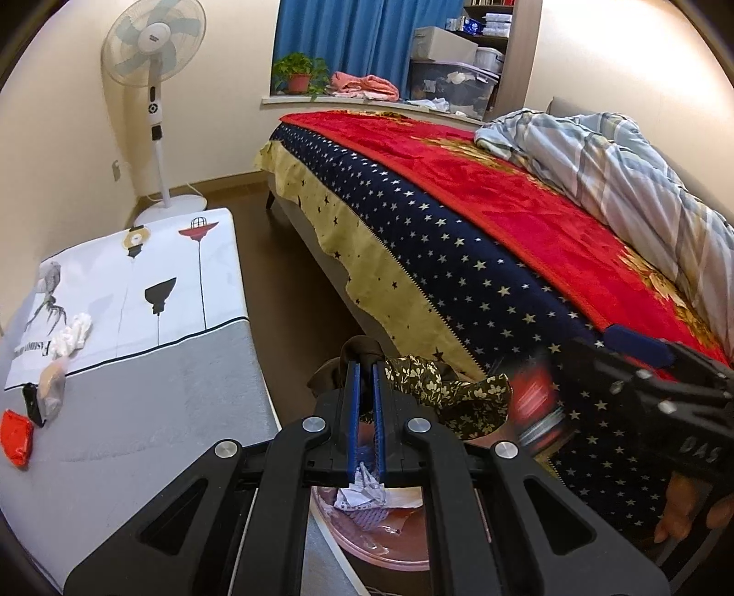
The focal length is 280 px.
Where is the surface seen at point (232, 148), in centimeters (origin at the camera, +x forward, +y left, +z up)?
(122.9, 72.4, 80.7)

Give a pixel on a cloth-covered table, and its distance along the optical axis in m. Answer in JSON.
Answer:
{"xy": [138, 349], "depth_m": 0.252}

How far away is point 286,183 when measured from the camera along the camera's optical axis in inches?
30.51

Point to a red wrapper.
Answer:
[16,438]

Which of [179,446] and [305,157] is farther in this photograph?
[305,157]

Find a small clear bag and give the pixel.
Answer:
(51, 390)

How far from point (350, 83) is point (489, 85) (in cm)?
123.6

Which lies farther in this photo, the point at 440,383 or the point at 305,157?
the point at 305,157

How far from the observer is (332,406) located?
0.290 feet

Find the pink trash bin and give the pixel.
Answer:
(367, 548)

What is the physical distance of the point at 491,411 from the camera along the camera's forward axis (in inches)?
4.40

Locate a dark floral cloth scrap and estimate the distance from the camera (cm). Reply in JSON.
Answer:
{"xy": [452, 397], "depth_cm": 12.3}

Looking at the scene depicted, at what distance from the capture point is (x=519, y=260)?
27.7 cm

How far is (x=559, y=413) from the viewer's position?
22.9cm

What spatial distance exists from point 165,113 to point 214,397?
4.760 ft

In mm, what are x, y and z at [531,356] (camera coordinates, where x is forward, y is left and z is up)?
(255, -171, -60)

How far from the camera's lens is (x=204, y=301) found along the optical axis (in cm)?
31.8

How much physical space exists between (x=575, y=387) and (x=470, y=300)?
0.158 meters

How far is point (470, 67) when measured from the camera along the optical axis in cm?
151.2

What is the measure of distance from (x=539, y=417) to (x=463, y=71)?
2317 mm

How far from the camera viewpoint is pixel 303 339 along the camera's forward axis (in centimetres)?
76.9

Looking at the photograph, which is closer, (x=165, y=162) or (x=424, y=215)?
(x=424, y=215)

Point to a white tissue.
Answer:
[71,335]
